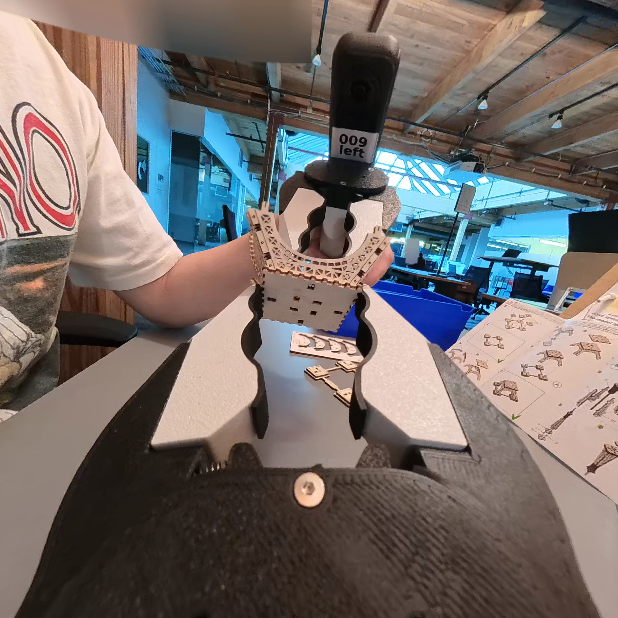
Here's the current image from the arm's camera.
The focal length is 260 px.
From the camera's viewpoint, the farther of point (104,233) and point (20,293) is point (104,233).
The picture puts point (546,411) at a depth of 0.304 m.
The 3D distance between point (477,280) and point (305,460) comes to 4.491 m.
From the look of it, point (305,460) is 0.208 m from the camera.
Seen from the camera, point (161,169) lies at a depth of 4.768 m.
